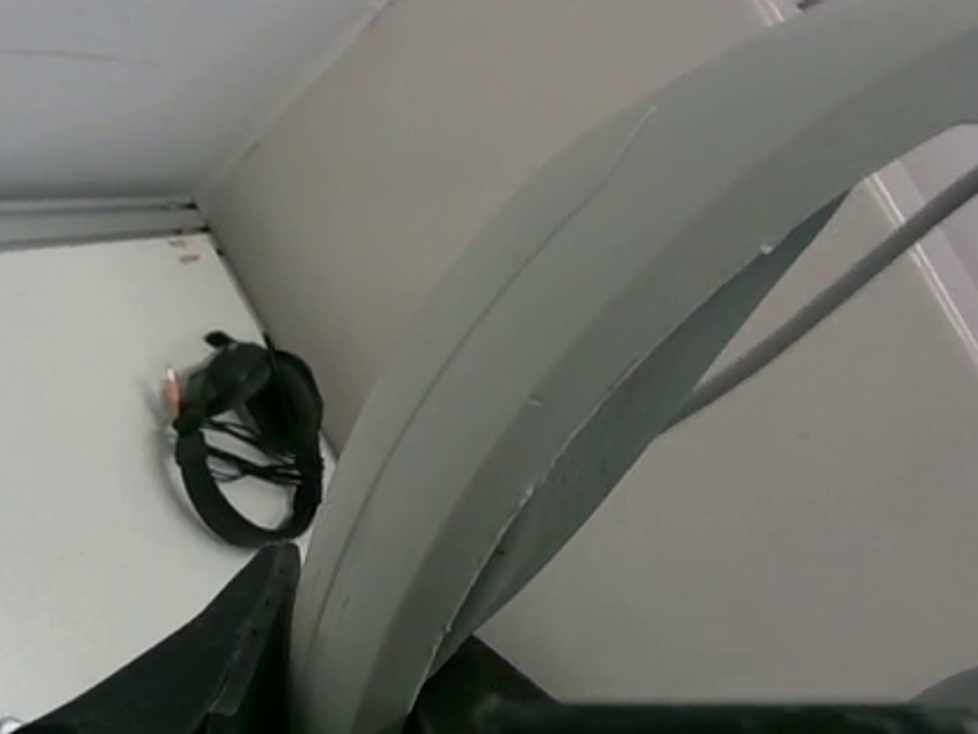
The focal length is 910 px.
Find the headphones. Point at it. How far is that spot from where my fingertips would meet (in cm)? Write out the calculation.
Where the fingertips would meet: at (338, 564), depth: about 14.9 cm
Headphones: at (261, 383), depth: about 82.6 cm
Ahead = object depth - fingertip depth = 82.6 - 14.9 = 67.7 cm
Right of the fingertips: about -9.6 cm
Down from the fingertips: about -9.0 cm
Distance = sqrt(ahead^2 + right^2 + down^2) = sqrt(67.7^2 + (-9.6)^2 + (-9.0)^2) = 69.0 cm
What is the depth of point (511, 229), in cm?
9.2
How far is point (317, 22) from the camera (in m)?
0.839
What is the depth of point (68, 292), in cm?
79.2
